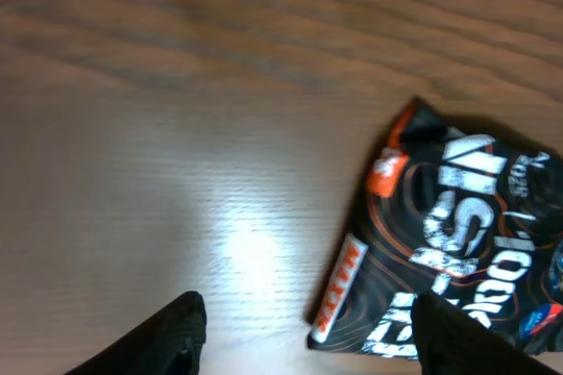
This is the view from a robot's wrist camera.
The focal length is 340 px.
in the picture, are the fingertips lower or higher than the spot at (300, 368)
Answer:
Higher
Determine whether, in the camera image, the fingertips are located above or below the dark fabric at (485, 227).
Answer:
Below
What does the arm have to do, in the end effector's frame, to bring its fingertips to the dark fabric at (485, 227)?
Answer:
Right by 4.6 inches; down by 1.9 inches; forward by 4.6 inches
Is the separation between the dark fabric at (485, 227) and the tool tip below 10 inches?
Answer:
Yes
